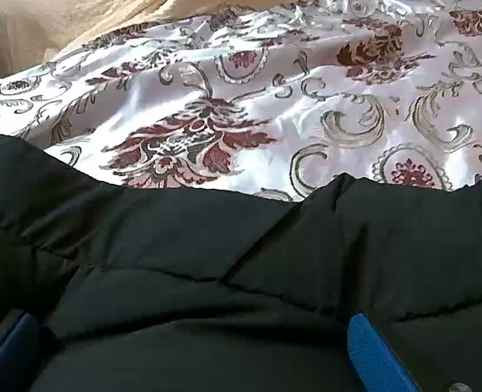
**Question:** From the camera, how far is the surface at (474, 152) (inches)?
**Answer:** Somewhere near 10.3 inches.

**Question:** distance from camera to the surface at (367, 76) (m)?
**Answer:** 0.415 meters from the camera.

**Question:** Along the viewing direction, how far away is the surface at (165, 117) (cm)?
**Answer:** 35.9 centimeters.

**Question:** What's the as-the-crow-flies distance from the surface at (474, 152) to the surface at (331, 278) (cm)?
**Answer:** Just about 22.4 centimeters.

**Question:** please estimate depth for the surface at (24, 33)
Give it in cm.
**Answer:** The surface at (24, 33) sits about 85.3 centimeters away.

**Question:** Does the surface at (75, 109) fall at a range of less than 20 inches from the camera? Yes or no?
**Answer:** Yes

